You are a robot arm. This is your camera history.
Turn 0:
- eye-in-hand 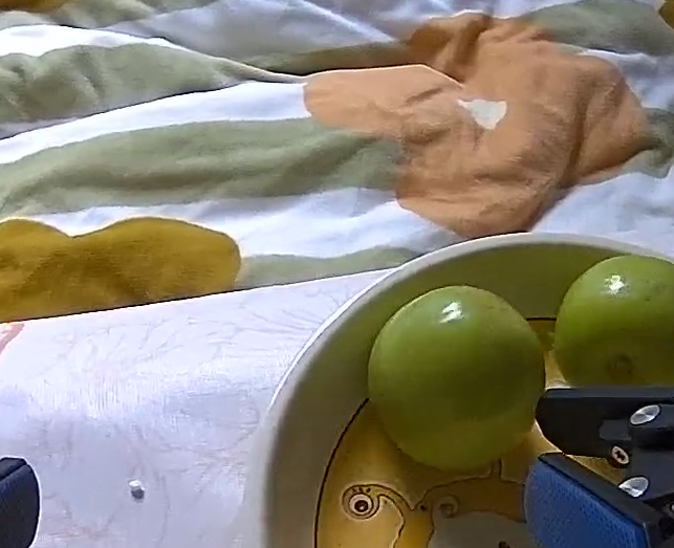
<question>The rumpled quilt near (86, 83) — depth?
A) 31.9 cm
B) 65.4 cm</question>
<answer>B)</answer>
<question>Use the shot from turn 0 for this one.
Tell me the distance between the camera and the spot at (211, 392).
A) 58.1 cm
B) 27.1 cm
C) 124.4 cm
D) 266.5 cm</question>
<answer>B)</answer>
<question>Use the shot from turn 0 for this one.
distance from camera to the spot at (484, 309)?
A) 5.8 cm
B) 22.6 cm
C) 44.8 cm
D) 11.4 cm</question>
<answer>B)</answer>
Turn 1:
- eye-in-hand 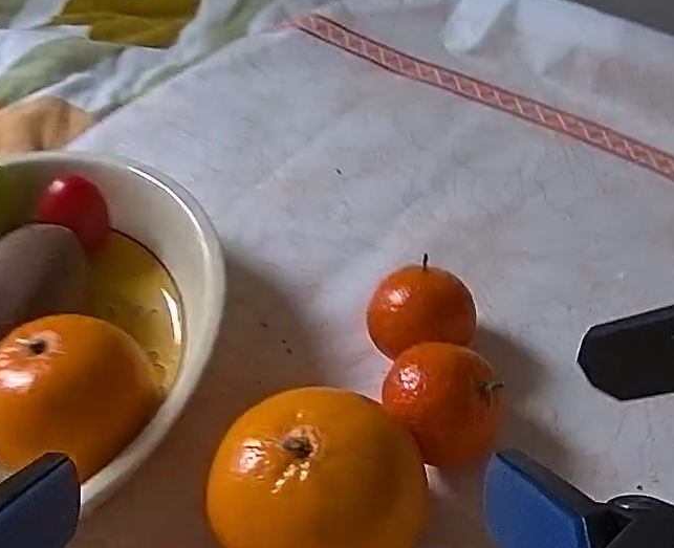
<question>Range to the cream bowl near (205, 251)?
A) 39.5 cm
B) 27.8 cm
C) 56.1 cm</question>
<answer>B)</answer>
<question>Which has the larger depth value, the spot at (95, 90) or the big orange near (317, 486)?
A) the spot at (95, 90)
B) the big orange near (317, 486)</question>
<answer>A)</answer>
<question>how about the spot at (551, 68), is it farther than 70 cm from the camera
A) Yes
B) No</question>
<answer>B)</answer>
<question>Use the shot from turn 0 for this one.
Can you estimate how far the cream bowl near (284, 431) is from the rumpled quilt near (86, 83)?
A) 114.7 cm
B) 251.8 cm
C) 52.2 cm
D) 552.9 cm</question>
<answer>C)</answer>
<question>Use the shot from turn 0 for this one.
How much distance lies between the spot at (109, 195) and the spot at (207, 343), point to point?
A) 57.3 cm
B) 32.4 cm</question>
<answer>B)</answer>
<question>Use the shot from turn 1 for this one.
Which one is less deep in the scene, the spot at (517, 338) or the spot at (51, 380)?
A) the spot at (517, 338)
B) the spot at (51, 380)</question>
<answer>B)</answer>
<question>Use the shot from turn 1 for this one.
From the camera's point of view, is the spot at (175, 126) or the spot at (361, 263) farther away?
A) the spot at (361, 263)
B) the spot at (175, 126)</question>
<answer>B)</answer>
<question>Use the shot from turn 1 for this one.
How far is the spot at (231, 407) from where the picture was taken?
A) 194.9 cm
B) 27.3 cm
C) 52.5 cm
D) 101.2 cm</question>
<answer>B)</answer>
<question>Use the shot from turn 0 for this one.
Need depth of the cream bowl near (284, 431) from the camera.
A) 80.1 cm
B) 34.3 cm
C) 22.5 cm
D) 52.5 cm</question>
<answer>C)</answer>
